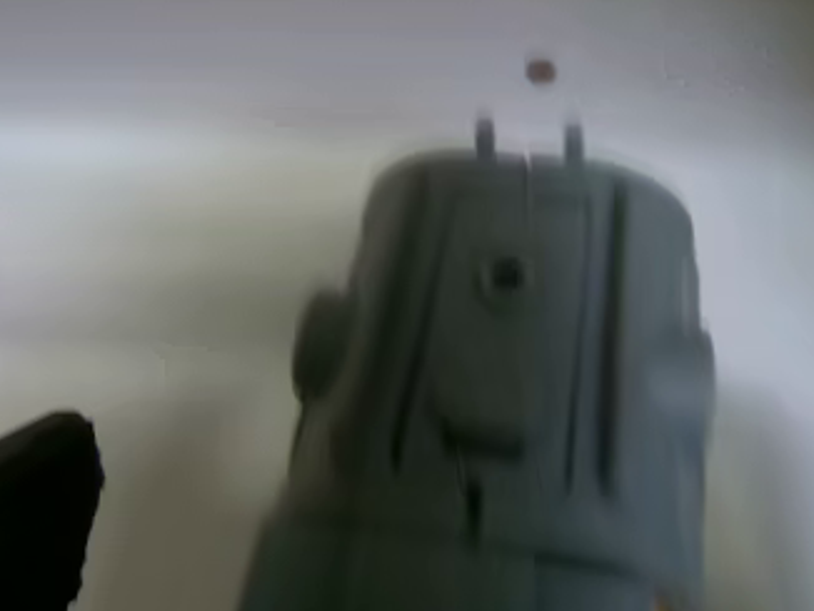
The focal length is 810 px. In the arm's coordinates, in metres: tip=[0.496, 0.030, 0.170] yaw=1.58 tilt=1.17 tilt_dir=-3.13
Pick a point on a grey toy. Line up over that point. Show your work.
Grey toy: at (508, 278)
Going straight down, the gripper lands at: (439, 528)
Gap right in the picture ~ 0.007 m
Gap up in the picture ~ 0.016 m
Picture right, in the arm's axes = (cos(yaw), sin(yaw)) = (cos(1.58), sin(1.58)) = (-0.009, 1.000)
Picture up, in the arm's axes = (-sin(yaw), cos(yaw)) = (-1.000, -0.009)
Move = gap right * picture right + gap up * picture up = 0.007 * (-0.009, 1.000) + 0.016 * (-1.000, -0.009) = (-0.016, 0.007) m
New position = tip + move = (0.496, 0.030) + (-0.016, 0.007) = (0.480, 0.037) m
Length of the move = sqrt((-0.016)**2 + 0.007**2) = 0.017 m
Lined up before the move (within 0.02 m)? 0.017 < 0.02, so yes
